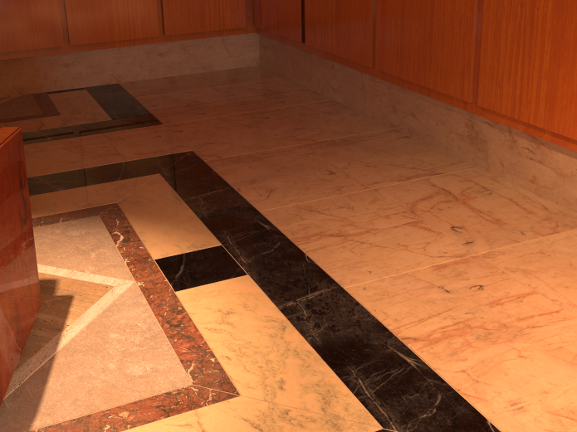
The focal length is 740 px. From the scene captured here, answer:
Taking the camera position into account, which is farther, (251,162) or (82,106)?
(82,106)

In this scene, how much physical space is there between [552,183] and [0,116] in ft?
9.86

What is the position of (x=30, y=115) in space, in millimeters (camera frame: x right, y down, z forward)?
(-1490, -577, 4156)

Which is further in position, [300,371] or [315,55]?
[315,55]

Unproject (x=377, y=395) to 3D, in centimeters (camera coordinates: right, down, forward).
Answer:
(21, 43, 182)

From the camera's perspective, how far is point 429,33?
326 centimetres

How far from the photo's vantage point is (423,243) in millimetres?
2561

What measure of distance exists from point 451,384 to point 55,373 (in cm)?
100

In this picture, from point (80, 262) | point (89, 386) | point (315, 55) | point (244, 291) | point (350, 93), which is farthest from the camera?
point (315, 55)

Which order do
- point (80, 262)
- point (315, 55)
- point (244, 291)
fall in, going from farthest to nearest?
point (315, 55) → point (80, 262) → point (244, 291)

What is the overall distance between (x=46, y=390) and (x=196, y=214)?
1.10 meters

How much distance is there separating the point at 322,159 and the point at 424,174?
48 cm

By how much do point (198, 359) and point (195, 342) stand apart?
82 mm

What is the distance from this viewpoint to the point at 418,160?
3325 millimetres

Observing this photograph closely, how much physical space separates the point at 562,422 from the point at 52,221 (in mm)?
1894

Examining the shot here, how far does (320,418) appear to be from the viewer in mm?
1747

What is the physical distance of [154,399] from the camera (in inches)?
71.5

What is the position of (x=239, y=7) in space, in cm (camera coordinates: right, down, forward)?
(-34, -144, 497)

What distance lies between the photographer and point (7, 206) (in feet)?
5.99

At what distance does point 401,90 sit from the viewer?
3.65 m

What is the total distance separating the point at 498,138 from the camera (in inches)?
121

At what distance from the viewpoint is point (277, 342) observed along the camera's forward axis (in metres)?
2.03
